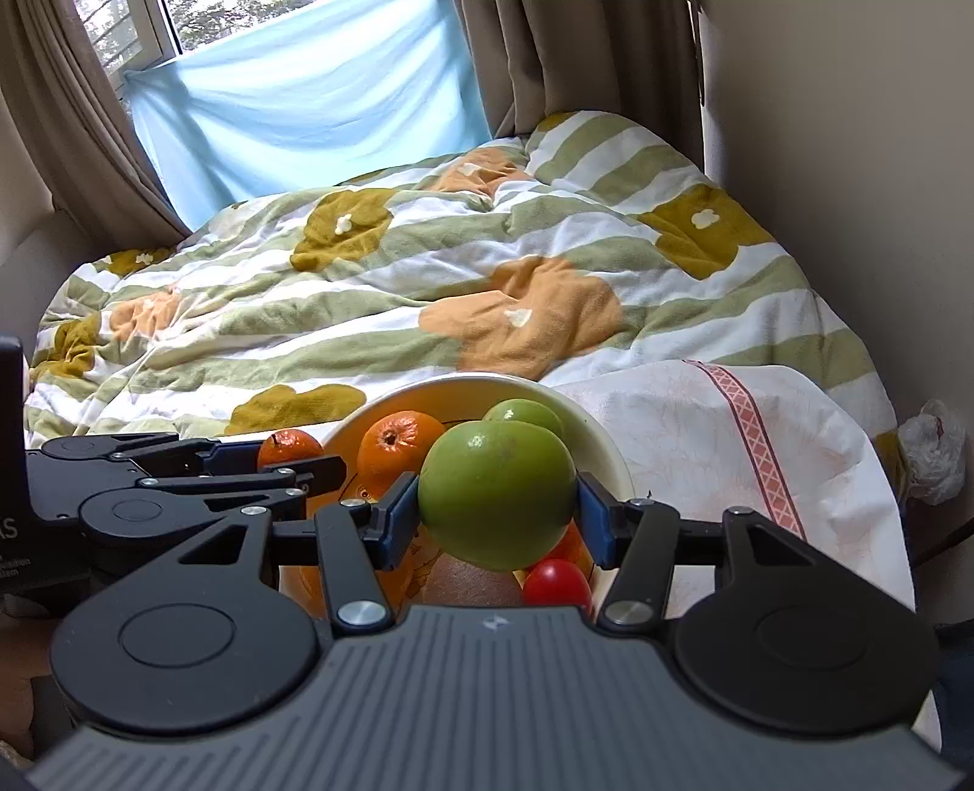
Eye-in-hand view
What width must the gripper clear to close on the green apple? around 4.4 centimeters
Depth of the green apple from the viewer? around 11.6 centimeters
